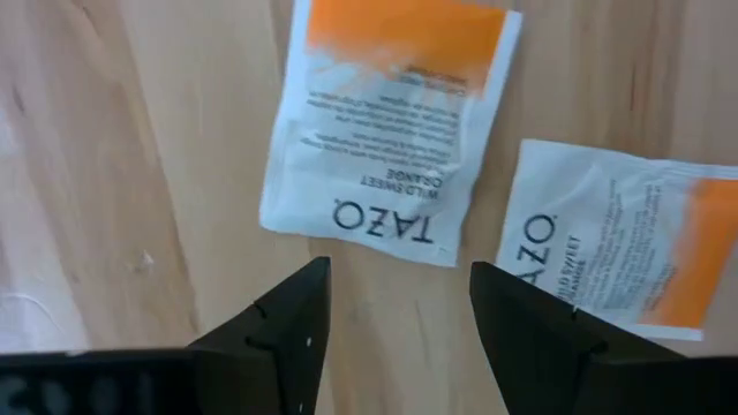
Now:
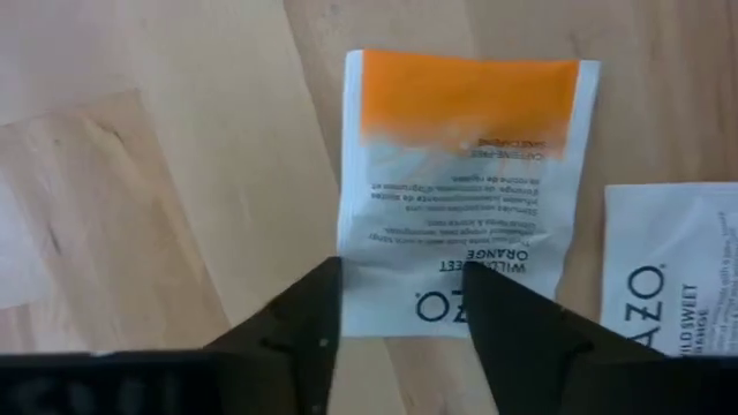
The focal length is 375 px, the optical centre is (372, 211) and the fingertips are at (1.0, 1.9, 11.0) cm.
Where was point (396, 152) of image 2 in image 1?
[333, 64]
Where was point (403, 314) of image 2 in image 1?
[320, 217]
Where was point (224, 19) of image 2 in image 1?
out of view
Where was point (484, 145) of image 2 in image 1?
[413, 73]
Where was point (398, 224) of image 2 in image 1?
[327, 131]
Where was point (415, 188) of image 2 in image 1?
[346, 100]
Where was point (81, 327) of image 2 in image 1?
[38, 189]
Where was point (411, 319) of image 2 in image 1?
[328, 223]
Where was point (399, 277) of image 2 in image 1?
[321, 182]
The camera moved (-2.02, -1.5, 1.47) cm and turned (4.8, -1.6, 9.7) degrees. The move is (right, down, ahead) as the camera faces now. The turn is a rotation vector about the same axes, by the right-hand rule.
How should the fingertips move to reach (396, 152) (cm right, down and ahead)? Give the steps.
Same point in image 1: (333, 64)
Lens distortion: small
With the camera's turn undone = (333, 64) rotated by (-4.8, 1.6, -9.7) degrees = (324, 107)
Disparity in x = 324 - 396 = -72 px
Pixels from centre = 324 - 372 = -48 px
Depth = (focal length × move right - pixels from centre × move ahead) / disparity = (375 × (-2.02) - (-48) × 1.47) / (-72) = (-757.5 - (-70.56)) / (-72) = -686.94 / (-72) = 9.5 cm
Right of the camera = (x - centre x) × depth / focal length = (396 - 372) × 9.5 / 375 = 0.6 cm
Down from the camera = (y - centre y) × depth / focal length = (152 - 211) × 9.5 / 375 = -1.5 cm
Offset = (right, down, depth) - fingertips = (0.6, -1.5, 9.5) - (1.0, 1.9, 11.0) = (-0.4, -3.4, -1.5) cm
Would the fingertips close on that exact spot? no
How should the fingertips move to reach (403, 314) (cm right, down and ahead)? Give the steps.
Same point in image 1: (320, 217)
Lens distortion: small
With the camera's turn undone = (320, 217) rotated by (-4.8, 1.6, -9.7) degrees = (335, 256)
Disparity in x = 335 - 403 = -68 px
Pixels from centre = 335 - 372 = -37 px
Depth = (focal length × move right - pixels from centre × move ahead) / disparity = (375 × (-2.02) - (-37) × 1.47) / (-68) = (-757.5 - (-54.39)) / (-68) = -703.11 / (-68) = 10.3 cm
Right of the camera = (x - centre x) × depth / focal length = (403 - 372) × 10.3 / 375 = 0.9 cm
Down from the camera = (y - centre y) × depth / focal length = (314 - 211) × 10.3 / 375 = 2.8 cm
Offset = (right, down, depth) - fingertips = (0.9, 2.8, 10.3) - (1.0, 1.9, 11.0) = (-0.1, 0.9, -0.7) cm
Would the fingertips close on that exact spot? yes
